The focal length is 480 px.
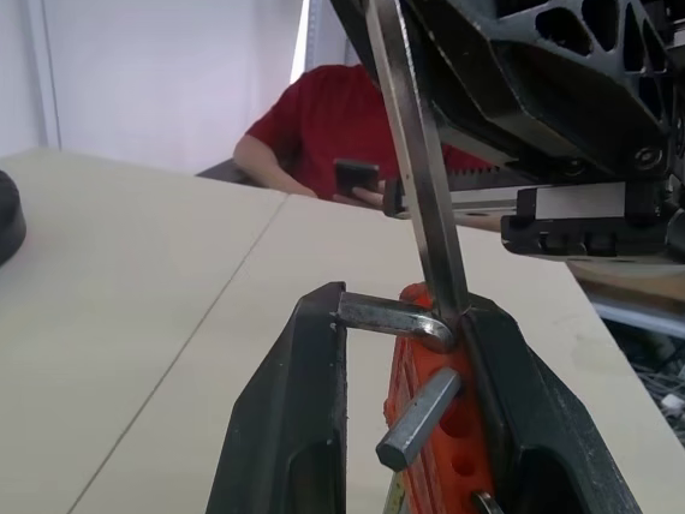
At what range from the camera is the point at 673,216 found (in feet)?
0.305

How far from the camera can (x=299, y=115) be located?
3.564 ft

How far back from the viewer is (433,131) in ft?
0.251

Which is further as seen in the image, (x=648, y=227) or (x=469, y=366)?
(x=648, y=227)

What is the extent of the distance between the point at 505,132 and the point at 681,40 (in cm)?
4.2

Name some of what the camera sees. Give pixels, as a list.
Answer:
- hex key holder (432, 452)

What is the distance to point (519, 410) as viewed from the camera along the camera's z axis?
6.3 cm

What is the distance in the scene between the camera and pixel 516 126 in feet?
0.246

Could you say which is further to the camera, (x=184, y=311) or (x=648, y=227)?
(x=184, y=311)

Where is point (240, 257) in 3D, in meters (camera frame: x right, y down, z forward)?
(-0.106, 0.001, 0.497)

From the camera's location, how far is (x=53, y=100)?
88.1 centimetres

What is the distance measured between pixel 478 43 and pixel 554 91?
0.055ft

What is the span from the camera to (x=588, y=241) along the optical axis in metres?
0.099

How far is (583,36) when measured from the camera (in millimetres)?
68

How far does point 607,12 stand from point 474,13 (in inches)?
0.97

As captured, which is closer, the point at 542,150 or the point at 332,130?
the point at 542,150

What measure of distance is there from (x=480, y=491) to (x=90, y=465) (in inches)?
10.52

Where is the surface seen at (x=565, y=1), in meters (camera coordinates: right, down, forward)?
(0.031, -0.036, 0.066)
